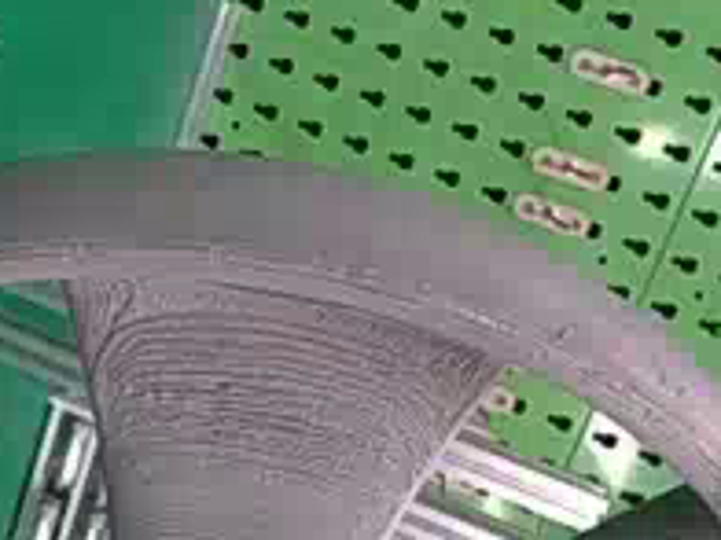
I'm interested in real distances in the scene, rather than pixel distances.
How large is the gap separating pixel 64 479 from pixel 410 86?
504 mm

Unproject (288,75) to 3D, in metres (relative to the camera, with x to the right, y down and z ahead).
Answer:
(-0.072, -0.196, 0.785)

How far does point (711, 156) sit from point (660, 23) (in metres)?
0.131

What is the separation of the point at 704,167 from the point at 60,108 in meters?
0.566

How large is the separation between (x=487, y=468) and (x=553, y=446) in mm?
320

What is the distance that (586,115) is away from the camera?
75.4 cm

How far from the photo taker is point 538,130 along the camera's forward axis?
2.478 feet

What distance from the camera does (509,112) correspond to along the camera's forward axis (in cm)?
75.4

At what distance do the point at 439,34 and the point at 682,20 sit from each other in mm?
220

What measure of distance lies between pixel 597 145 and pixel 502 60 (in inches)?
4.74

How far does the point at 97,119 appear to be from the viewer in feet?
2.061

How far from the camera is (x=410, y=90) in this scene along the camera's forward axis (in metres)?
0.762

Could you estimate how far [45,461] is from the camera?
0.763 meters

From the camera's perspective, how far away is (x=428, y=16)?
751 millimetres

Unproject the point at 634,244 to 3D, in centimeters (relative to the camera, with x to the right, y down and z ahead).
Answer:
(26.0, -2.5, 76.5)

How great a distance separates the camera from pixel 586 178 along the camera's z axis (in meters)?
0.760

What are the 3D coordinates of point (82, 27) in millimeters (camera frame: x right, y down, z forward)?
(-199, -174, 549)

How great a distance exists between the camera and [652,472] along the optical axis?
0.801 m
